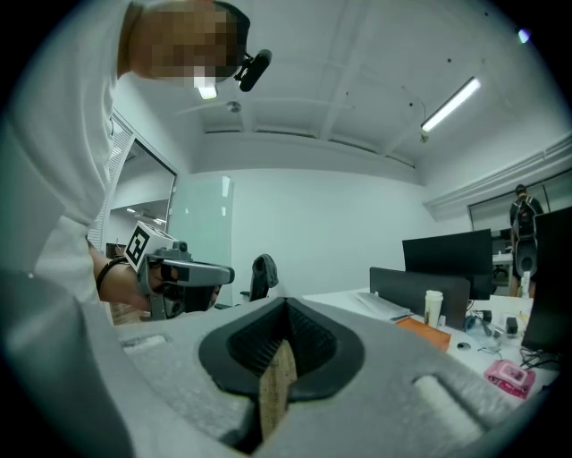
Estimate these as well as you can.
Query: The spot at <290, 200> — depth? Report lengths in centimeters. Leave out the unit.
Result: 208.0
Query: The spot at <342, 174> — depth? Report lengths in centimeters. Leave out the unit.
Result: 228.6
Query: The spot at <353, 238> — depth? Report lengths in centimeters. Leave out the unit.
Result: 206.7
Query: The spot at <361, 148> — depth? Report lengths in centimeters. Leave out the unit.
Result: 265.4
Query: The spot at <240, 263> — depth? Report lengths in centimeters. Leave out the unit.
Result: 185.5
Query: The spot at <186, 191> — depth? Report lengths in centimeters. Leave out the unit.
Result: 173.8
